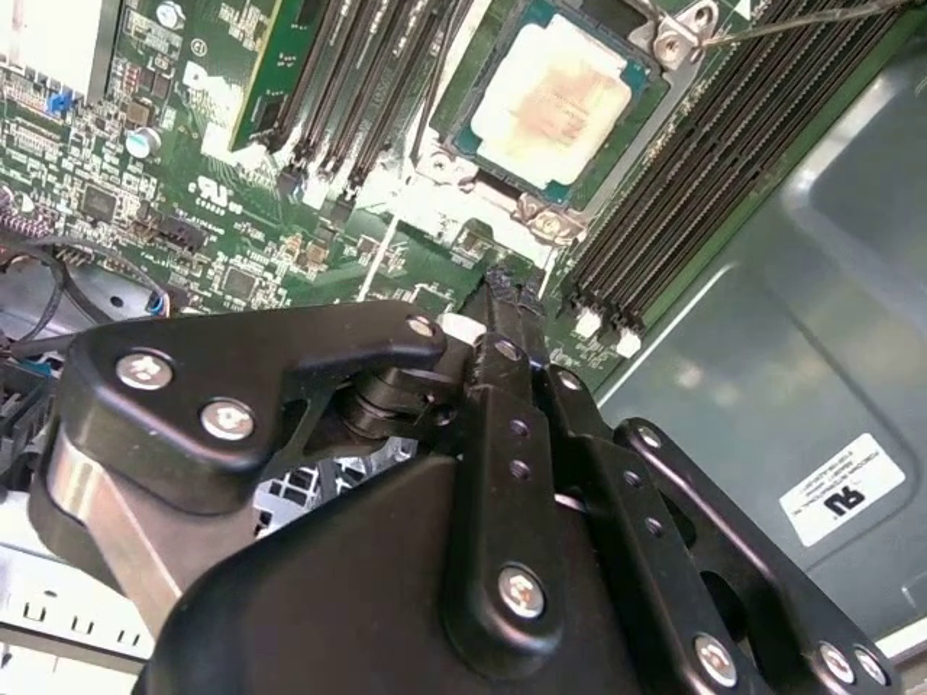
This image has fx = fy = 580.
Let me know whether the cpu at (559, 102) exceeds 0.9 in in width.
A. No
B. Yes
B
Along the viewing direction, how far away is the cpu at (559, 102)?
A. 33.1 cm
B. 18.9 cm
B
